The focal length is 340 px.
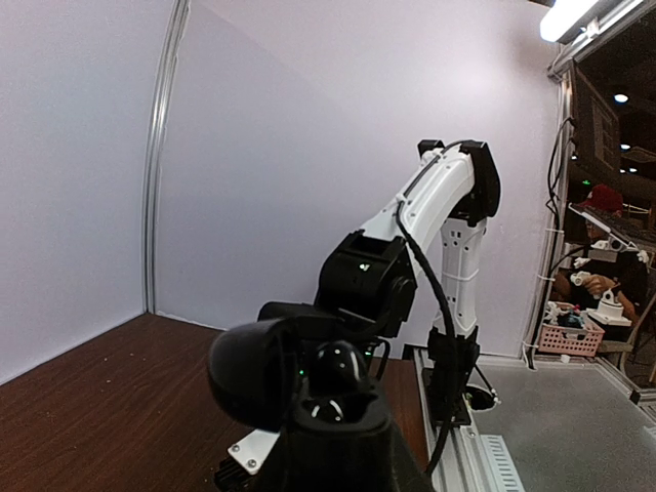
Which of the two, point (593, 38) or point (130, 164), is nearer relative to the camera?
point (593, 38)

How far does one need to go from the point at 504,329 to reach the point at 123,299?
97.1cm

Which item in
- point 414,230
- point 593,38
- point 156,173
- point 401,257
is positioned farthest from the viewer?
point 156,173

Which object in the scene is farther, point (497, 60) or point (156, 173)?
point (156, 173)

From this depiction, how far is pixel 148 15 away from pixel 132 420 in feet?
3.027

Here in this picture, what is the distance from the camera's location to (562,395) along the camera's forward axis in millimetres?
586

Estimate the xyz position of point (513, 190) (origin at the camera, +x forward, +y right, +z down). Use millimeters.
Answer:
(722, 407, -154)

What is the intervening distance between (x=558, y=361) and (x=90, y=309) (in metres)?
1.161

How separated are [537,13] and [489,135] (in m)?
0.392

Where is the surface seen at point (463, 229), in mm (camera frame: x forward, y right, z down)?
(461, 177, -38)

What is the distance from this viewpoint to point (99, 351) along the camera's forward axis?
58.1 centimetres

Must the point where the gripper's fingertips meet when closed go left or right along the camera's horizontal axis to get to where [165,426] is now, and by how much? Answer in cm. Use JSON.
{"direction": "left", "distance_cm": 25.2}

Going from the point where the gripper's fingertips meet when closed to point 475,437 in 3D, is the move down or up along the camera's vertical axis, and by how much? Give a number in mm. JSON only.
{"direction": "down", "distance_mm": 232}

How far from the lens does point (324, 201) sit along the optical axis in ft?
2.584

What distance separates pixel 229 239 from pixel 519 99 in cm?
78.9

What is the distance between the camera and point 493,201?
16.92 inches

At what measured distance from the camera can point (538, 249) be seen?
0.732 m

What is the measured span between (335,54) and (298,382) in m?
0.837

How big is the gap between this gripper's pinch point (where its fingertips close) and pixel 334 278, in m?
0.222

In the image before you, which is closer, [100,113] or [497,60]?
[100,113]

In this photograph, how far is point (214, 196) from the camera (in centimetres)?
82.2

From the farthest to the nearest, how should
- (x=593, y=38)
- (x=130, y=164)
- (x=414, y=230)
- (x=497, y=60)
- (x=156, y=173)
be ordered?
(x=156, y=173) → (x=130, y=164) → (x=497, y=60) → (x=593, y=38) → (x=414, y=230)

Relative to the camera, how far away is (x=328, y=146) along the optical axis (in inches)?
30.25

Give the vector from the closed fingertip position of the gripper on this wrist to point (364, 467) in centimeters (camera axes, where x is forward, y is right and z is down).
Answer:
(-4.2, 0.3, -1.7)

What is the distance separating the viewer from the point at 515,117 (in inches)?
27.35

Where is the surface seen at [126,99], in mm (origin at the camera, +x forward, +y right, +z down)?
(678, -517, -383)

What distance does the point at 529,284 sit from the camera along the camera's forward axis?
29.38 inches
